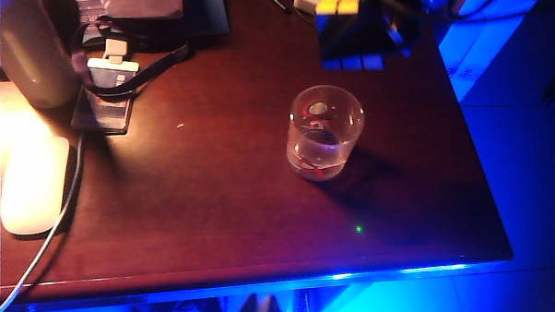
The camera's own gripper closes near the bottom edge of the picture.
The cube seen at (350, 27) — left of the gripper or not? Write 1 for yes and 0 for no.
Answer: 0
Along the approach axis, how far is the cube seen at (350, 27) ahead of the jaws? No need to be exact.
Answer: approximately 27 cm
